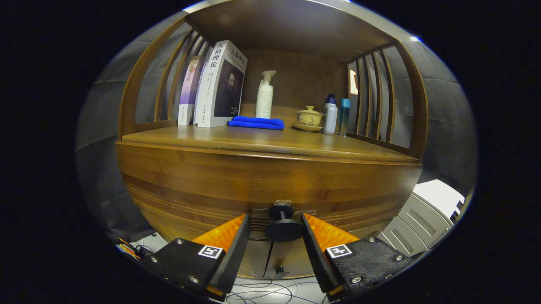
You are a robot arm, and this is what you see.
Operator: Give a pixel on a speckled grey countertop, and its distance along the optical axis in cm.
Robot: I can't find the speckled grey countertop in this picture.
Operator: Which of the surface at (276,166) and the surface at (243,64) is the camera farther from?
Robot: The surface at (243,64)
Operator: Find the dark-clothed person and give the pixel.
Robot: I'd need a view that shows the dark-clothed person, and this one doesn't.
